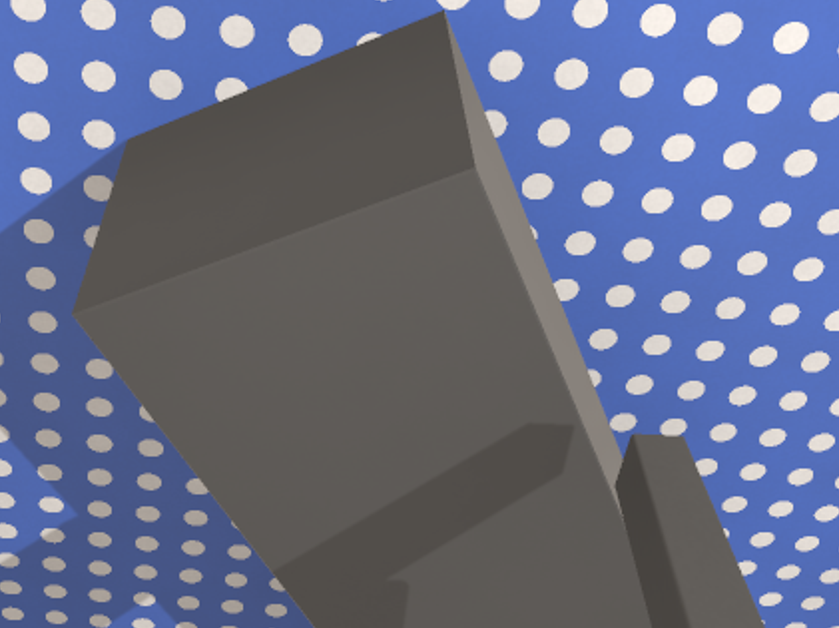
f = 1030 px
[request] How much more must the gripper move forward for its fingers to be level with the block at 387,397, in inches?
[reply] 0.4 inches
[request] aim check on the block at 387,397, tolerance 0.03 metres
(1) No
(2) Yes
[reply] 2
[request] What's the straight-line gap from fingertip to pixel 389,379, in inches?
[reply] 0.6 inches
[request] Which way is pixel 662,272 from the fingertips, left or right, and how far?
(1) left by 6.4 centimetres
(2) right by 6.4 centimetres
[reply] 2
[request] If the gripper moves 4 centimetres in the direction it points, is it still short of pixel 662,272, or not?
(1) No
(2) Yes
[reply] 2
